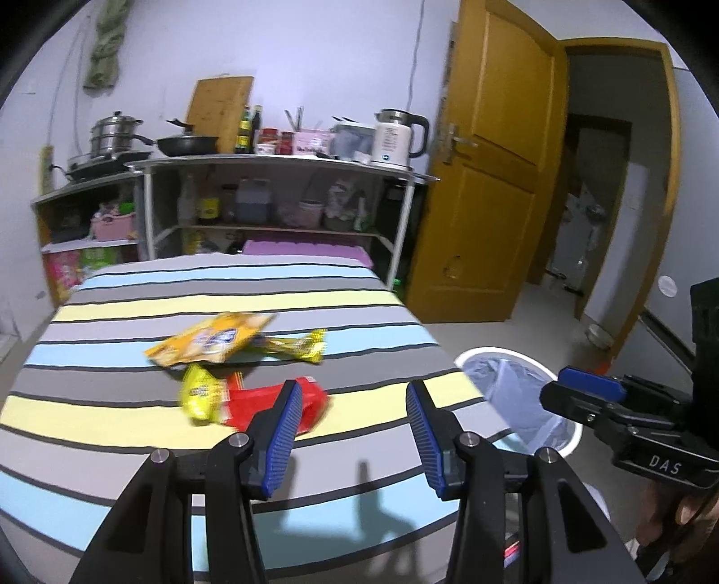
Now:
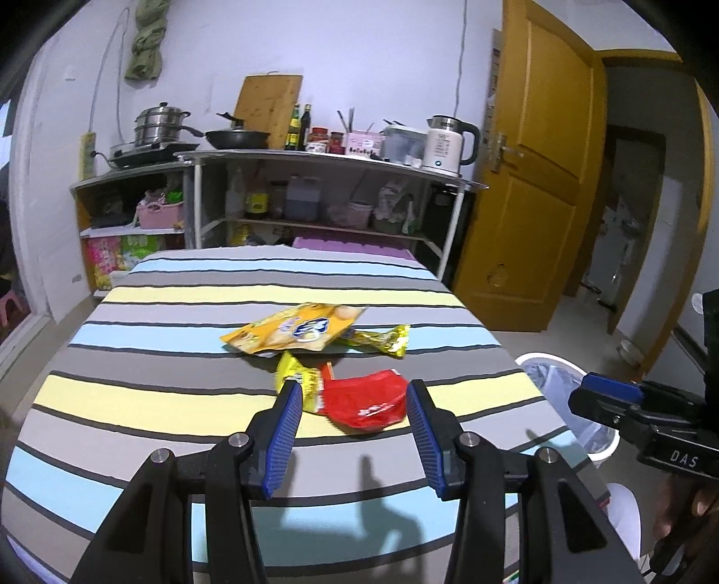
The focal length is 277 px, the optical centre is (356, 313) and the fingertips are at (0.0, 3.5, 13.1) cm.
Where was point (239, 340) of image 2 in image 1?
[160, 353]
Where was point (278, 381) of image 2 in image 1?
[185, 393]
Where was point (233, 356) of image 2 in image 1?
[155, 370]
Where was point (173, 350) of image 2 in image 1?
[106, 366]
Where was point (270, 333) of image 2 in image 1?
[186, 345]
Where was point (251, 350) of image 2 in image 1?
[168, 363]
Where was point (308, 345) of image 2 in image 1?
[211, 357]
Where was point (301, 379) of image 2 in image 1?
[208, 391]
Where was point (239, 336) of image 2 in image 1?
[160, 349]
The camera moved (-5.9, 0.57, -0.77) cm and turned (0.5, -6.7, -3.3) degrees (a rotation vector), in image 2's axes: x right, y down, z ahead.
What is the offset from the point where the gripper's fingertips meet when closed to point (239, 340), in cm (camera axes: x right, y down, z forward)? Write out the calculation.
Match in image 1: (160, 353)
Lens distortion: too large to triangulate
Depth by eye ≈ 26.1 cm
Right of the camera ≈ -11.8 cm
Down from the camera ≈ 2.7 cm
Offset = (right, down, depth) − fingertips = (-11.8, 2.7, 26.1) − (0.0, 3.5, 13.1) = (-11.8, -0.8, 13.0) cm
Between the fingers? no
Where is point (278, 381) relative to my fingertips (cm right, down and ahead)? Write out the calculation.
Match in image 1: (185, 393)
Lens distortion: too large to triangulate
Depth by eye ≈ 20.9 cm
Right of the camera ≈ -6.2 cm
Down from the camera ≈ 5.4 cm
Offset = (right, down, depth) − fingertips = (-6.2, 5.4, 20.9) − (0.0, 3.5, 13.1) = (-6.2, 1.9, 7.8) cm
Between the fingers? no
